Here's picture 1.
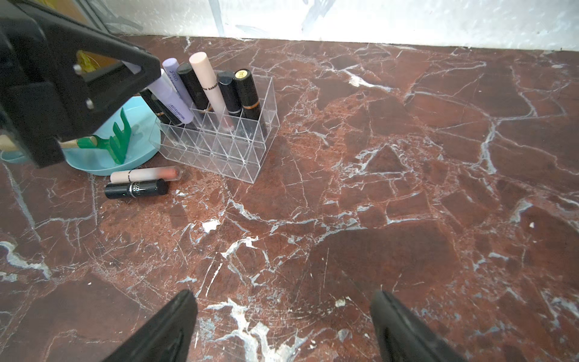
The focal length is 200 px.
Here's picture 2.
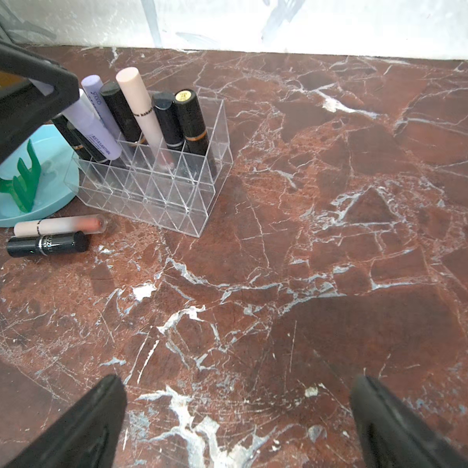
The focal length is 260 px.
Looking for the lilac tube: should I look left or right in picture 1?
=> Left
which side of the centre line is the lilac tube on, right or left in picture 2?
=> Left
